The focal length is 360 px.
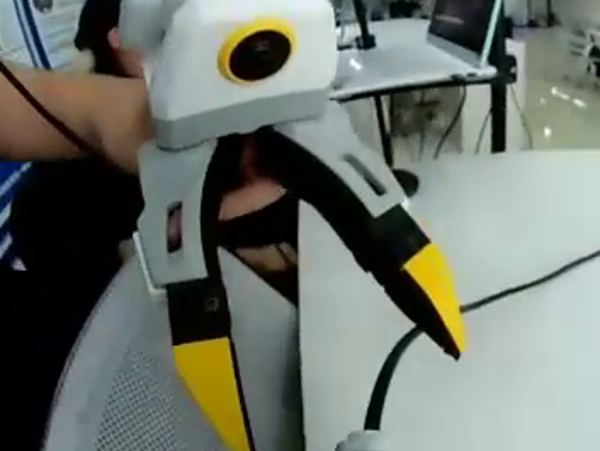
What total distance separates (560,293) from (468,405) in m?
0.167

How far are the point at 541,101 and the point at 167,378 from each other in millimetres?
3664

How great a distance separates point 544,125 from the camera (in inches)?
91.54

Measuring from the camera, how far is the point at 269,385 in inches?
11.81

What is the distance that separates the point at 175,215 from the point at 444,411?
0.244 meters

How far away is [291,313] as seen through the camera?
378 millimetres

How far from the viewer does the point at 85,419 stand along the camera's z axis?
17.5 centimetres

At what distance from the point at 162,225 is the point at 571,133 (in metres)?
3.026

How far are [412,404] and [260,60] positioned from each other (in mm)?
266

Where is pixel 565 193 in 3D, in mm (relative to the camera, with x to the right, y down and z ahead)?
(383, -72, 430)

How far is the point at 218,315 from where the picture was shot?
12.5 centimetres

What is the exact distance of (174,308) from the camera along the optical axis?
0.127 meters

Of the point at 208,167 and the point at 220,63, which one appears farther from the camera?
the point at 208,167

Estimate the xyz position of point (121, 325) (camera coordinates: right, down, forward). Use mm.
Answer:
(-132, 64, 232)

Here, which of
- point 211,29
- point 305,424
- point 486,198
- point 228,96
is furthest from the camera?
point 486,198

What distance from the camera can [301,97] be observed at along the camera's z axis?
145 mm

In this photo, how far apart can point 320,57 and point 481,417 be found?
0.270 meters

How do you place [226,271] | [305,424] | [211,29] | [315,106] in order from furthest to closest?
[226,271] → [305,424] → [315,106] → [211,29]

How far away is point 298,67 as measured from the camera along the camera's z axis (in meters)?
0.130

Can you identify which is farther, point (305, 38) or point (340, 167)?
point (340, 167)

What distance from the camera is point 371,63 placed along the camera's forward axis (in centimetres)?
64.2

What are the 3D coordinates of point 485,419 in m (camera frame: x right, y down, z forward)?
(0.144, 0.147, 0.224)

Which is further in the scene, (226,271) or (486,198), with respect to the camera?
(486,198)
